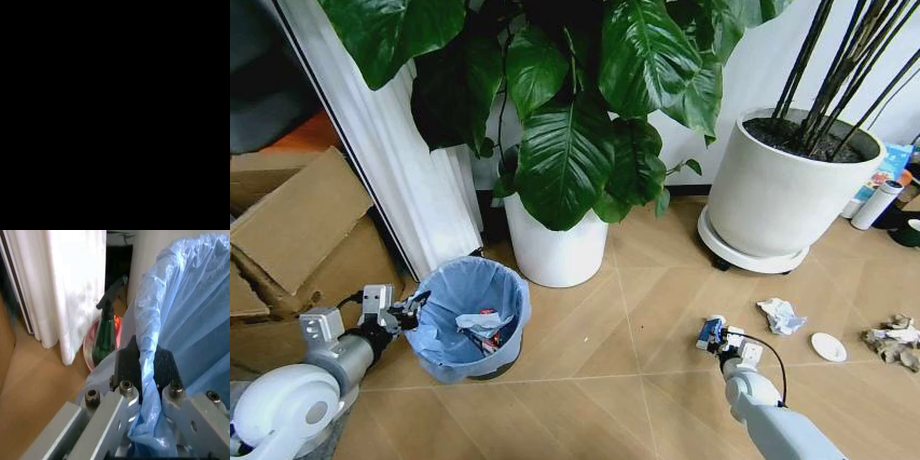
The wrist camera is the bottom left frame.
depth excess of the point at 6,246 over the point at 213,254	9.7 in.
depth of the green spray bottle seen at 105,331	18.2 in.
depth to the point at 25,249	15.0 in.
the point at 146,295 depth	4.9 in.
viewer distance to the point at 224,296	6.6 in.
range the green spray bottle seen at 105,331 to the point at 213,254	13.2 in.
